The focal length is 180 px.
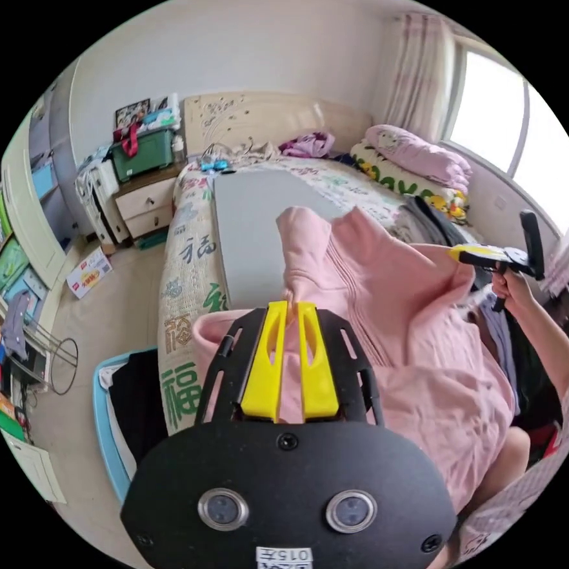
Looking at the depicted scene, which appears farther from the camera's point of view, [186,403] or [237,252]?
[237,252]

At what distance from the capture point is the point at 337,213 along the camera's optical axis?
0.698 m

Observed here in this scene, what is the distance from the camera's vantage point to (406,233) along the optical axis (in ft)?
1.940

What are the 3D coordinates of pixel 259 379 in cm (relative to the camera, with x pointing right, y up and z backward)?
(-1.1, -4.0, -6.9)

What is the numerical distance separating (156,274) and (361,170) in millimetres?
1907

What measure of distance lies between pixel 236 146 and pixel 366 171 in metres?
1.152

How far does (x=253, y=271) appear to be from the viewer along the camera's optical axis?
43.8cm

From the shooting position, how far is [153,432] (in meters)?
0.311

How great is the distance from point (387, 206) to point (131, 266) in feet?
6.184

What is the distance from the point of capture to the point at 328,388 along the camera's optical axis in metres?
0.064

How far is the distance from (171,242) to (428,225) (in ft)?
3.060

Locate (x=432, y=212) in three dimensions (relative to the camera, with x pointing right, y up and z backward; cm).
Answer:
(54.6, 28.2, -50.9)

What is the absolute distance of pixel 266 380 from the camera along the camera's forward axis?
0.068m

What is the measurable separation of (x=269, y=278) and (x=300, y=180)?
80.9 centimetres

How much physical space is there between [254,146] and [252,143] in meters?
0.050

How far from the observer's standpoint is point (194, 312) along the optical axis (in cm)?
37.8

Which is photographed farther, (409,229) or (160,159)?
(160,159)

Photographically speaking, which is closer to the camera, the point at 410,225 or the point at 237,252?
the point at 237,252

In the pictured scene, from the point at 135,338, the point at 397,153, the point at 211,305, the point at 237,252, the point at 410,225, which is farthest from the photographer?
the point at 397,153

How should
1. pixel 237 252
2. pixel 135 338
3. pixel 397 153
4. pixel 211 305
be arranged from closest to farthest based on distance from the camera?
pixel 211 305 → pixel 237 252 → pixel 135 338 → pixel 397 153

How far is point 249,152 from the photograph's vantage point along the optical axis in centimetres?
127.0

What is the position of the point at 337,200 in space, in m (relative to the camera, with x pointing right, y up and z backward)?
(0.255, 0.415, -0.812)

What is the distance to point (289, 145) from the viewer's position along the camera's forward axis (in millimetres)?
1528
